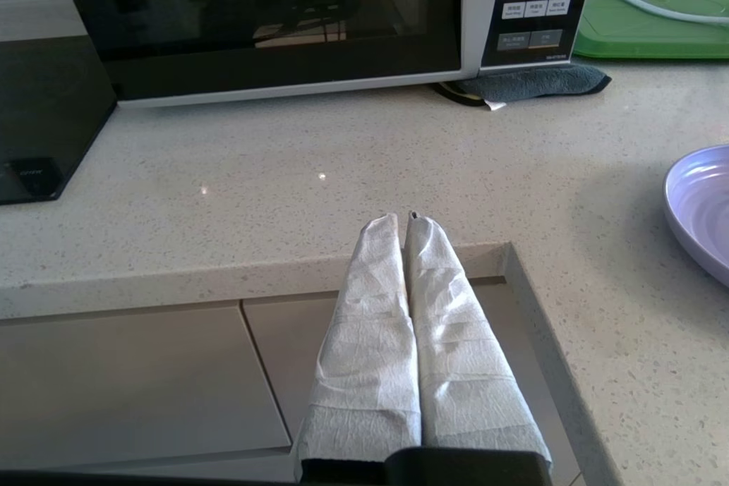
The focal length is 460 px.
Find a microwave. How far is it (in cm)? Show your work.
Position in the image: (188, 51)
Opposite edges: (97, 53), (571, 53)
Apparent span = 571 - 97 = 474 px
Real span ≈ 48.3 cm
Distance from the camera = focal length * real span / apparent span = 460 * 48.3 / 474 = 46.9 cm
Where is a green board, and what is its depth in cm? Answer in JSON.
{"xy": [624, 32], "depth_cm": 56.5}
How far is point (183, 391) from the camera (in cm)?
48.3
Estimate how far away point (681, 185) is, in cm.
36.0
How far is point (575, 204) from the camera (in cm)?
37.5
